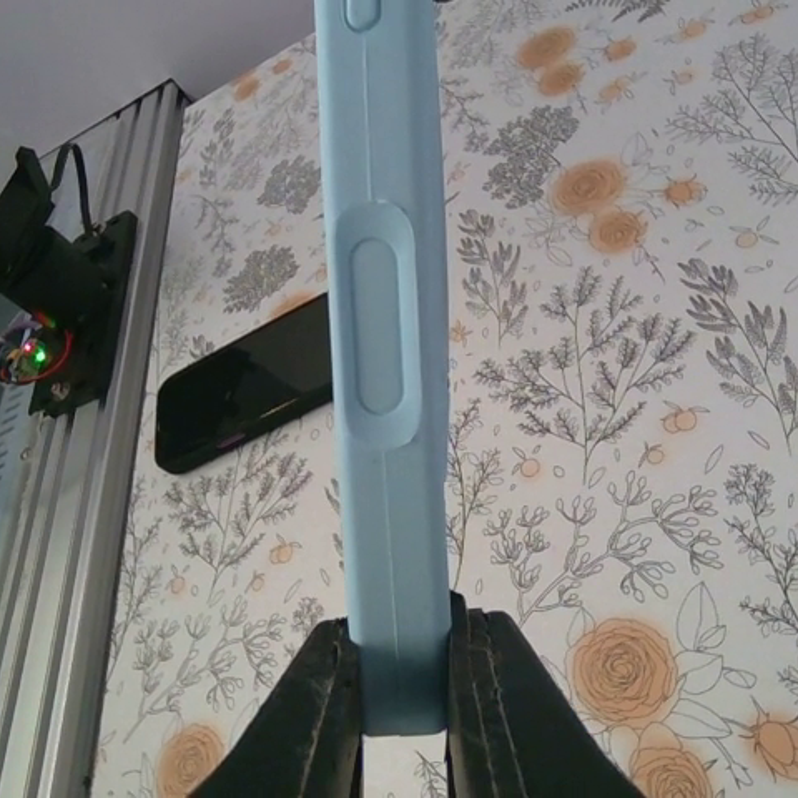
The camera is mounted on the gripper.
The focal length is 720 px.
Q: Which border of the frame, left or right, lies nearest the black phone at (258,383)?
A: left
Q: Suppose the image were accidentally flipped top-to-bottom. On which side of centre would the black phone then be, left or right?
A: left
